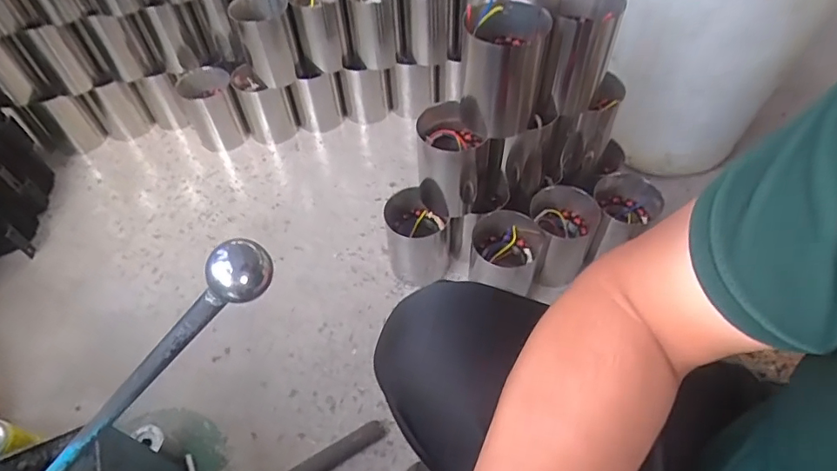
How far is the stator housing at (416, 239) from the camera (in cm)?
97.9
